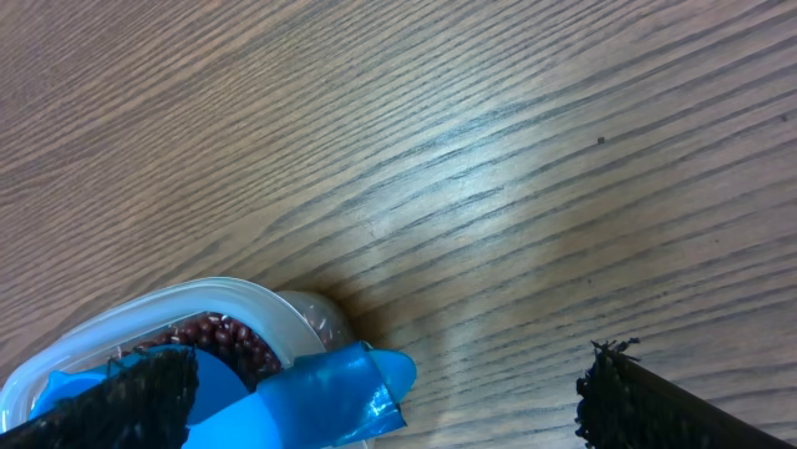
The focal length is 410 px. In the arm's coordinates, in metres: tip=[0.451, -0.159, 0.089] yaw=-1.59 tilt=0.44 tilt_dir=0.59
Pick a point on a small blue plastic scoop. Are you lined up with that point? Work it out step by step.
Small blue plastic scoop: at (321, 405)
Where the gripper would land: (448, 285)
Error right in the picture ≈ -0.025 m
Error up in the picture ≈ -0.017 m
Picture right, in the arm's axes = (cos(yaw), sin(yaw)) = (cos(-1.59), sin(-1.59)) = (-0.019, -1.000)
Picture up, in the arm's axes = (-sin(yaw), cos(yaw)) = (1.000, -0.019)
Move = error right × picture right + error up × picture up = -0.025 × (-0.019, -1.000) + (-0.017) × (1.000, -0.019) = (-0.017, 0.025) m
Goal = tip + move = (0.451, -0.159) + (-0.017, 0.025) = (0.434, -0.134) m
Length of the move = √((-0.017)² + 0.025²) = 0.030 m
Lined up (within 0.02 m)? 0.030 ≥ 0.02, so no
